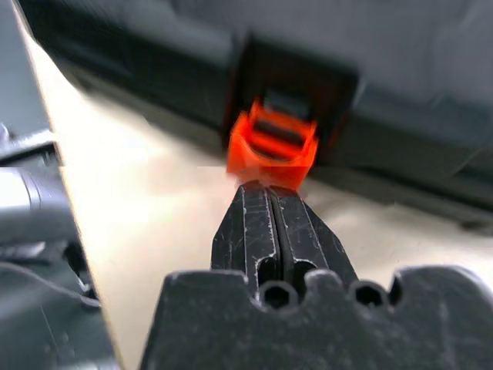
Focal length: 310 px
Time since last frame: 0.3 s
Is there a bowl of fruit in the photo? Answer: No, there isn't.
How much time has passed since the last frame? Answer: 0.3 seconds have passed since the last frame.
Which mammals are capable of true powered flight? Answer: Bats are the only mammals capable of true powered flight.
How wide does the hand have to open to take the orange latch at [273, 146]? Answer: approx. 2.7 centimetres
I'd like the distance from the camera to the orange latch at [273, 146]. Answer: approx. 9.6 centimetres
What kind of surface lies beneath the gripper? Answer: It is a flat, pale tan surface, like a tabletop.
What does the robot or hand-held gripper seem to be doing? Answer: It seems to be reaching for a bright piece attached to a dark case-like object.
